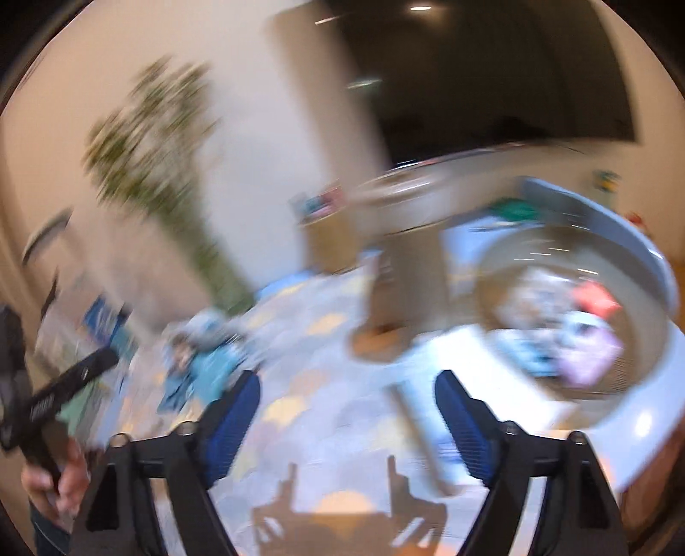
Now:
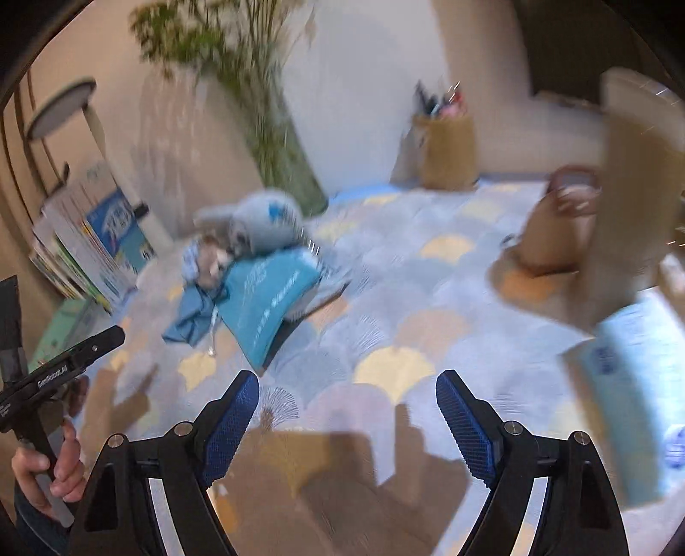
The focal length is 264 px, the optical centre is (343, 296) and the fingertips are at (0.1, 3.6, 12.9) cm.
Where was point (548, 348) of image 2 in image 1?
[376, 384]
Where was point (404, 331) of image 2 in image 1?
[291, 387]
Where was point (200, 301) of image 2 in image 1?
[179, 381]
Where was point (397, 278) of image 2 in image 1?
[292, 352]
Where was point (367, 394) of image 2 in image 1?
[269, 427]
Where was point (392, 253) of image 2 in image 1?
[291, 334]
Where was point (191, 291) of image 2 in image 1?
[172, 375]
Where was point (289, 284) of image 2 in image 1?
[224, 368]
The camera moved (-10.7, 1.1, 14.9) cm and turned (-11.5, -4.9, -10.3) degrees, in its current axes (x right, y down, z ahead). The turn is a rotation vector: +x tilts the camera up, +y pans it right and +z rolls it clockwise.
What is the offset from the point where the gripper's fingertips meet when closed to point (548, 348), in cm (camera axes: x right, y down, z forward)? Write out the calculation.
Same point in image 1: (376, 384)
Lens distortion: too large to triangulate
Depth by eye ≈ 15.6 cm
Right of the camera ≈ 16.0 cm
Down from the camera ≈ 4.1 cm
From the fingertips = (right, down, depth) - fingertips = (16.0, 4.1, 15.6) - (0.1, 3.6, 12.9) = (15.9, 0.5, 2.7) cm
Between the fingers? no
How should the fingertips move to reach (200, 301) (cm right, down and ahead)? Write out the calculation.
Same point in image 1: (179, 381)
Lens distortion: too large to triangulate
Depth by eye ≈ 23.7 cm
Right of the camera ≈ -14.3 cm
Down from the camera ≈ 0.5 cm
From the fingertips = (right, down, depth) - fingertips = (-14.3, 0.5, 23.7) - (0.1, 3.6, 12.9) = (-14.4, -3.1, 10.8) cm
Between the fingers? no
